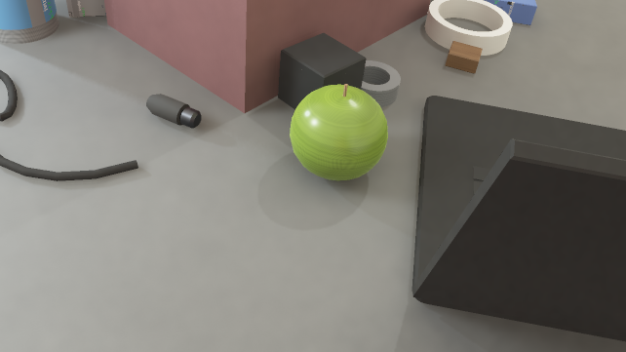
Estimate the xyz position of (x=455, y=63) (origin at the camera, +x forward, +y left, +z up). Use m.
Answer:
(0.620, -0.151, 0.118)

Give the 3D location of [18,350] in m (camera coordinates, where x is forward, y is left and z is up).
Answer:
(0.356, 0.166, -0.098)

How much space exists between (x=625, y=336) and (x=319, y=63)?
30.9cm

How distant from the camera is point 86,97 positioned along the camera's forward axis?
53.3 cm

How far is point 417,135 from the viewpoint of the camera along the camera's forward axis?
535 millimetres

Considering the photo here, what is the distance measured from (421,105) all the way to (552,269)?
0.983ft

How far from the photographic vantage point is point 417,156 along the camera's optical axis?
513 mm

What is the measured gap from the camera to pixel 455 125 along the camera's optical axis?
20.90 inches

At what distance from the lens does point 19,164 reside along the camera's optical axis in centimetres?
45.7

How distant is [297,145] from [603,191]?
27.2cm

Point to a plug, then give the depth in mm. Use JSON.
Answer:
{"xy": [174, 110], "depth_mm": 503}

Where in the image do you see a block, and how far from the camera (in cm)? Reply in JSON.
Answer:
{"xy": [317, 67], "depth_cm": 50.4}

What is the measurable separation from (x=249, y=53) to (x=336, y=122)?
113 millimetres

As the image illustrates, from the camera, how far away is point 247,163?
0.488 metres

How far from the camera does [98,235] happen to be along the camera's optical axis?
0.422m

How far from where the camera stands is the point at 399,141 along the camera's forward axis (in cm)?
52.5
